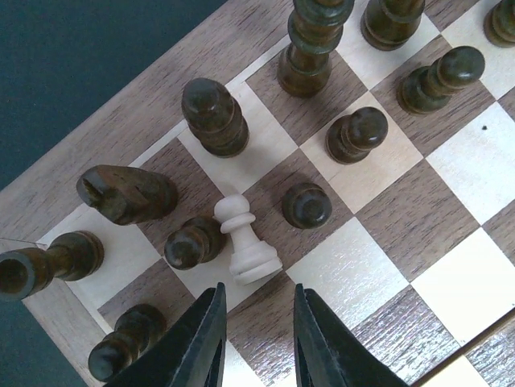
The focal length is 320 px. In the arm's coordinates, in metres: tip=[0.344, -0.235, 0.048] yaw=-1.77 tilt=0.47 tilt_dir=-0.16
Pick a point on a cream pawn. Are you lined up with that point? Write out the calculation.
Cream pawn: at (245, 242)
Where the gripper would land: (261, 292)
Error right in the image ≈ -0.006 m
Error up in the image ≈ 0.017 m
Image right, in the arm's axes = (cos(yaw), sin(yaw)) = (cos(-1.77), sin(-1.77)) = (-0.198, -0.980)
Image up, in the arm's axes = (-sin(yaw), cos(yaw)) = (0.980, -0.198)
Move = error right * image right + error up * image up = -0.006 * (-0.198, -0.980) + 0.017 * (0.980, -0.198) = (0.018, 0.003) m
Target = tip + move = (0.344, -0.235) + (0.018, 0.003) = (0.362, -0.232) m
Distance to move = sqrt(0.018^2 + 0.003^2) = 0.018 m
Lined up (within 0.02 m)? 0.018 < 0.02, so yes
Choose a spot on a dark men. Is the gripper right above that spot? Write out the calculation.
Dark men: at (213, 117)
Where the gripper would land: (261, 292)
Error right in the image ≈ -0.010 m
Error up in the image ≈ 0.050 m
Image right, in the arm's axes = (cos(yaw), sin(yaw)) = (cos(-1.77), sin(-1.77)) = (-0.198, -0.980)
Image up, in the arm's axes = (-sin(yaw), cos(yaw)) = (0.980, -0.198)
Move = error right * image right + error up * image up = -0.010 * (-0.198, -0.980) + 0.050 * (0.980, -0.198) = (0.051, 0.000) m
Target = tip + move = (0.344, -0.235) + (0.051, 0.000) = (0.395, -0.235) m
Distance to move = sqrt(0.051^2 + 0.000^2) = 0.051 m
Lined up (within 0.02 m)? 0.051 >= 0.02, so no
